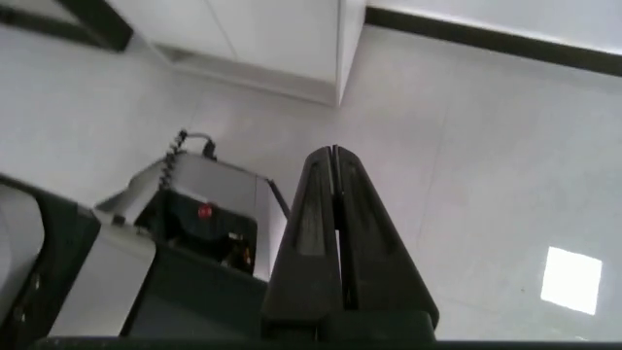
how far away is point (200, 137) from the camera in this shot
101.6 cm.
